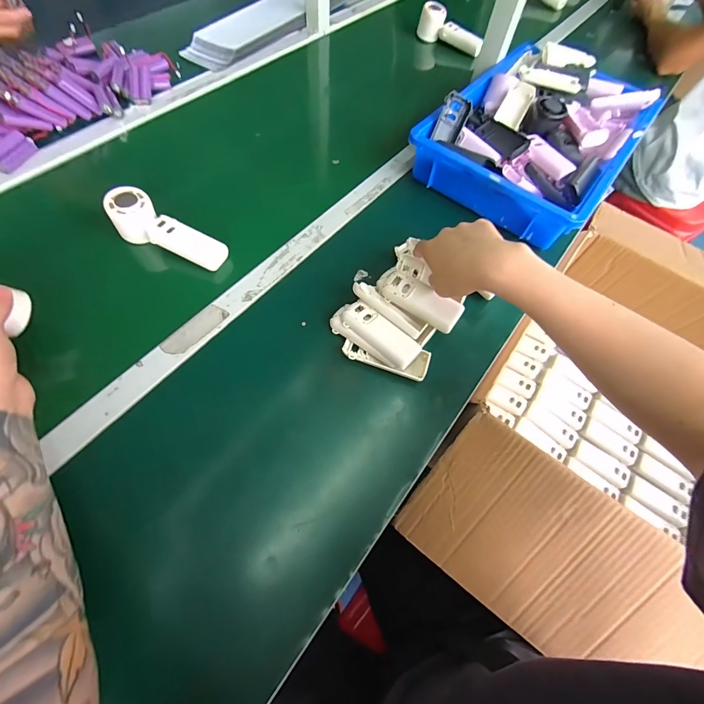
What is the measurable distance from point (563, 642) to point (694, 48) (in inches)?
47.57

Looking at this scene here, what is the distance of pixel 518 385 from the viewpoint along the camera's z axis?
699 mm

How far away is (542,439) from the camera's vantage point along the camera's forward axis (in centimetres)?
64.7

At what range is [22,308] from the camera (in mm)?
395

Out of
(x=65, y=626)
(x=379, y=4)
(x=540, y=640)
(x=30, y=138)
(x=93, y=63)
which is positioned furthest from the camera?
(x=379, y=4)

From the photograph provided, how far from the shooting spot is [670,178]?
0.98 m

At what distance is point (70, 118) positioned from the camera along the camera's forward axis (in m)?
0.59

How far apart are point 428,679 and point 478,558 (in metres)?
0.15

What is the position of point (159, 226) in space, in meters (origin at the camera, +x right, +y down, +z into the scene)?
(-0.266, -0.173, 0.479)

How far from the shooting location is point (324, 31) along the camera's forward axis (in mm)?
823

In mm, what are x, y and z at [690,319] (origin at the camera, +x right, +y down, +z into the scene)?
(579, -56, 592)

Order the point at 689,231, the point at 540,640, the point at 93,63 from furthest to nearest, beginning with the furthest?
the point at 689,231 > the point at 93,63 > the point at 540,640

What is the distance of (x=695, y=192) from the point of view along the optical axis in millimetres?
973

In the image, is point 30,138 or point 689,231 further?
point 689,231

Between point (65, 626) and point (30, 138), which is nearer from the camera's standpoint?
point (65, 626)

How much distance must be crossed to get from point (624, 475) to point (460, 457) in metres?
0.42

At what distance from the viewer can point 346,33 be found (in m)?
1.27

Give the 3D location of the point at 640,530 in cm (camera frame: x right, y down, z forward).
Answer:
(32.1, 19.8, 38.5)

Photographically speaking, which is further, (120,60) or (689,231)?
(689,231)

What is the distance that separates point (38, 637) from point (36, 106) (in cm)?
73.5

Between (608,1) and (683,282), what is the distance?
1049 millimetres

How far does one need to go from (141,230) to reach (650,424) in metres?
0.62

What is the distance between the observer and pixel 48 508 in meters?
0.30
